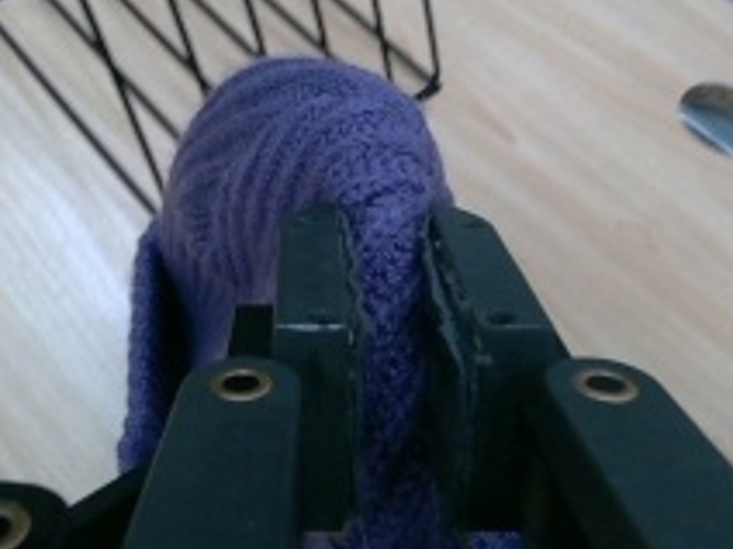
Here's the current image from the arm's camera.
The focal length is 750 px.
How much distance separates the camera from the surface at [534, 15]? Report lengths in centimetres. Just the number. 41.9
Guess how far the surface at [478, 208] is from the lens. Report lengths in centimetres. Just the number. 35.2
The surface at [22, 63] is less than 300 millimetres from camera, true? No
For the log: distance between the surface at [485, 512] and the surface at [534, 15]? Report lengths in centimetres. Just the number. 38.6
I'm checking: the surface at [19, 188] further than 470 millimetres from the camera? No
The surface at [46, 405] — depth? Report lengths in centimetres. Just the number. 28.3
